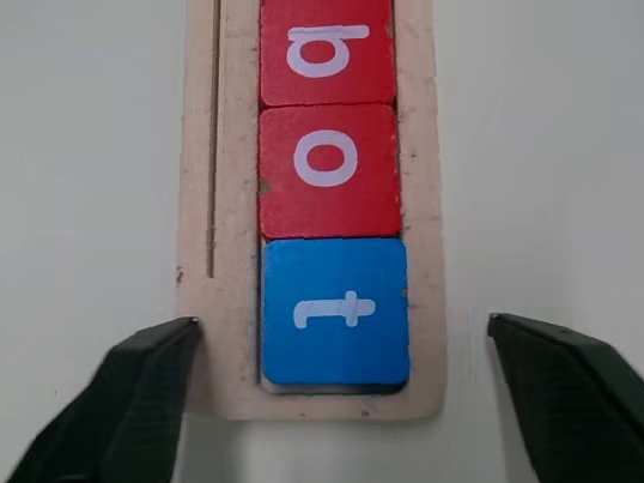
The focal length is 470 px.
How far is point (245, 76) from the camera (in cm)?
11.5
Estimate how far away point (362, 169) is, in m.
0.105
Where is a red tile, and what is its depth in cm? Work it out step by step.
Position in the image: (336, 191)
Endpoints: (260, 173), (395, 169)
Size in the image = sqrt((395 - 260)**2 + (173 - 169)**2) = 135 px
Real size ~ 3.0 cm
Depth = focal length * real size / size in the image = 470 * 3.0 / 135 = 10.4 cm
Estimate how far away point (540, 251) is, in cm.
11.8
